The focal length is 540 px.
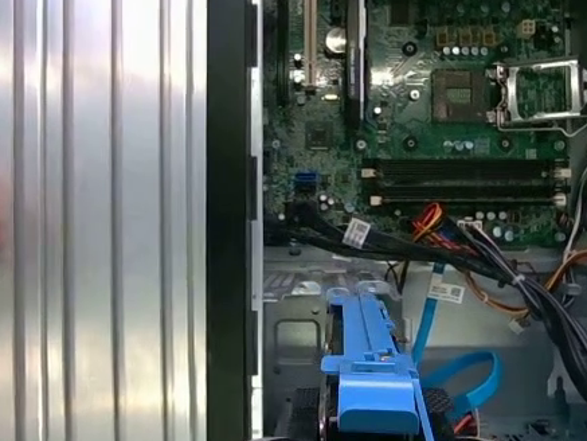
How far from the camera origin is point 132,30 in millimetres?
441

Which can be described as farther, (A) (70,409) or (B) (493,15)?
(A) (70,409)

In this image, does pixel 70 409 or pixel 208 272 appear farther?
pixel 70 409

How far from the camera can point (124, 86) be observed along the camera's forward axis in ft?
1.45

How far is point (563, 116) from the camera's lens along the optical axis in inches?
15.06

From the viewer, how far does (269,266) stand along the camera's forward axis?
0.42 metres

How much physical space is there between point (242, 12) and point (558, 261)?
0.31m

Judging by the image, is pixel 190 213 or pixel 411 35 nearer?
pixel 411 35

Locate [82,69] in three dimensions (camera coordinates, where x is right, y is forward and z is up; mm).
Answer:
(-171, 443, 123)

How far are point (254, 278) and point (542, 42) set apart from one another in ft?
1.00

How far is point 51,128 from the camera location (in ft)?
1.46

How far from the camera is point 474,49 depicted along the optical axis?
400 millimetres

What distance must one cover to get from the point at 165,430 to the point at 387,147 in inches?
11.37

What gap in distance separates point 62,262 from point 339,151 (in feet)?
0.79

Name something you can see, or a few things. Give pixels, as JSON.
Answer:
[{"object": "blue cable", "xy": [485, 385]}]

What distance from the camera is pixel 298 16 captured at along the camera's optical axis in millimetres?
411

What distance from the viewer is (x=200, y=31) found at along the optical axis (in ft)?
1.44

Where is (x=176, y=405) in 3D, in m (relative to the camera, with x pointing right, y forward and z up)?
(-0.094, 0.441, -0.149)
